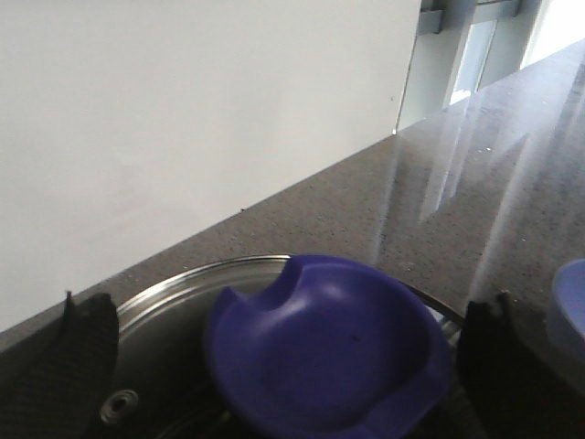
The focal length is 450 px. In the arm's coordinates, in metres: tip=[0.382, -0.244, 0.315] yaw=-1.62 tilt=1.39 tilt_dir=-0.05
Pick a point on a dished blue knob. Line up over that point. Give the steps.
Dished blue knob: pixel (347, 330)
Going straight down, the gripper lands at: (291, 335)
Error right in the picture ≈ 0.015 m
Error up in the picture ≈ 0.002 m
Picture right, in the arm's axes = (cos(yaw), sin(yaw)) = (cos(-1.62), sin(-1.62)) = (-0.049, -0.999)
Picture up, in the arm's axes = (-sin(yaw), cos(yaw)) = (0.999, -0.049)
Move = error right * picture right + error up * picture up = 0.015 * (-0.049, -0.999) + 0.002 * (0.999, -0.049) = (0.001, -0.015) m
Goal = tip + move = (0.382, -0.244) + (0.001, -0.015) = (0.383, -0.259) m
Distance to move = sqrt(0.001^2 + (-0.015)^2) = 0.015 m
Lined up to begin with (within 0.02 m)? 0.015 < 0.02, so yes
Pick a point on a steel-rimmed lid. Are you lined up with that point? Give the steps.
Steel-rimmed lid: pixel (175, 303)
Going straight down, the gripper lands at: (291, 335)
Error right in the picture ≈ -0.046 m
Error up in the picture ≈ 0.058 m
Picture right, in the arm's axes = (cos(yaw), sin(yaw)) = (cos(-1.62), sin(-1.62)) = (-0.049, -0.999)
Picture up, in the arm's axes = (-sin(yaw), cos(yaw)) = (0.999, -0.049)
Move = error right * picture right + error up * picture up = -0.046 * (-0.049, -0.999) + 0.058 * (0.999, -0.049) = (0.060, 0.043) m
Goal = tip + move = (0.382, -0.244) + (0.060, 0.043) = (0.442, -0.201) m
Distance to move = sqrt(0.060^2 + 0.043^2) = 0.074 m
Lined up (within 0.02 m)? 0.074 >= 0.02, so no
